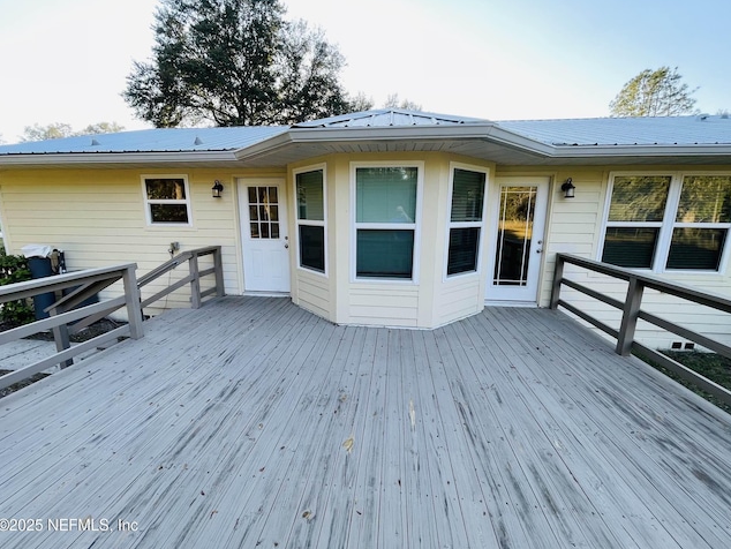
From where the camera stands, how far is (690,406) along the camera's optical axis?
2179 mm

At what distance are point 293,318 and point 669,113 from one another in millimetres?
25736

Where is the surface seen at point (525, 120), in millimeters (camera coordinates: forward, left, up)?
(5626, -3060, 2942)

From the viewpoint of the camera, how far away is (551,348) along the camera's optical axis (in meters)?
3.11

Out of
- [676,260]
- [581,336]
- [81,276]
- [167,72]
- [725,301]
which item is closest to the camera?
[725,301]

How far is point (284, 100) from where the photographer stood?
47.1ft

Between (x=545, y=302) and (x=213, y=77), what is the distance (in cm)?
1637

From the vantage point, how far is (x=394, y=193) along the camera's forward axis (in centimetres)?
338

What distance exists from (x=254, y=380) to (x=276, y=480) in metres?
1.09

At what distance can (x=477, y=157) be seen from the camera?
356 cm

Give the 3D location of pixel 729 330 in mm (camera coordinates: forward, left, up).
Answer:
(4301, -5302, -818)

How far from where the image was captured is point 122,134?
20.6 ft

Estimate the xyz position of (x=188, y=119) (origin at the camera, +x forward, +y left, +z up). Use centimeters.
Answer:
(1458, 880, 771)

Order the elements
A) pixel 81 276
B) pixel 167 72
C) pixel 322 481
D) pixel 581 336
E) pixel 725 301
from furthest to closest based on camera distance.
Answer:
1. pixel 167 72
2. pixel 581 336
3. pixel 81 276
4. pixel 725 301
5. pixel 322 481

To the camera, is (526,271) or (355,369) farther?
(526,271)

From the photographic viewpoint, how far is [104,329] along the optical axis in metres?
4.95

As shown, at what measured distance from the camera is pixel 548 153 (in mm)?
3323

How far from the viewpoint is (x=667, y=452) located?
177 cm

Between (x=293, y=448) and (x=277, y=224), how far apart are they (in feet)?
12.0

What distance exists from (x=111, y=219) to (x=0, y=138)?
46.2 m

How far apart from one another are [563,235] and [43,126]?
5505cm

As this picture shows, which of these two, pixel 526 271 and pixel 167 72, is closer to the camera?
pixel 526 271

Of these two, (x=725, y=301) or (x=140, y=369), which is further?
(x=140, y=369)
